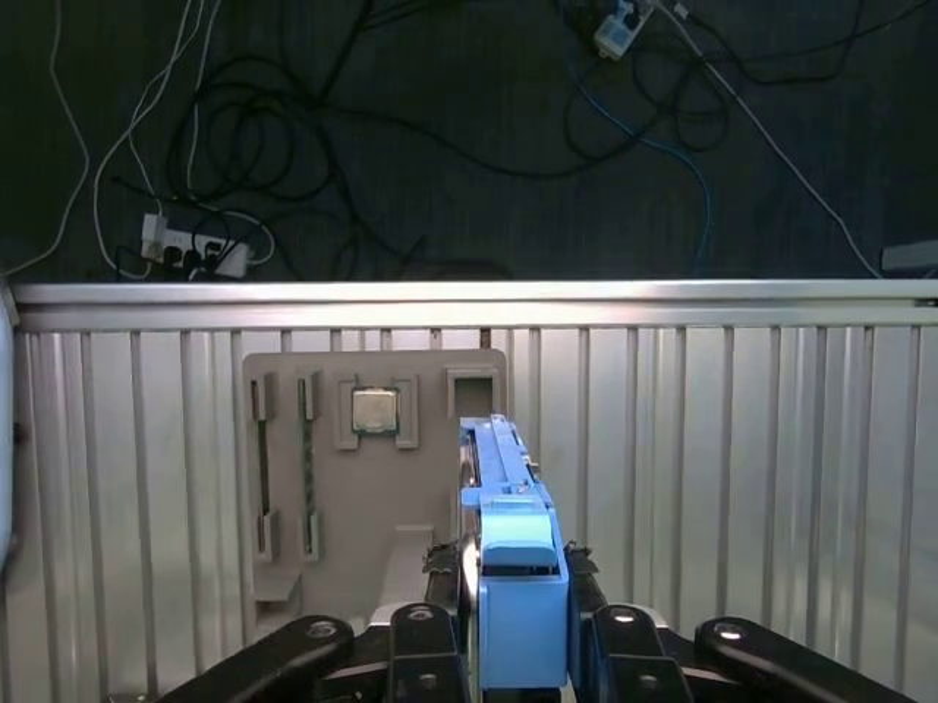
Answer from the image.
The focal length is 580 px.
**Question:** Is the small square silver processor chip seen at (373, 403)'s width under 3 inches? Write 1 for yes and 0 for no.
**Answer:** 1

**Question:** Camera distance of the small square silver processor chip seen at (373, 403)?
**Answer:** 17.5 inches.

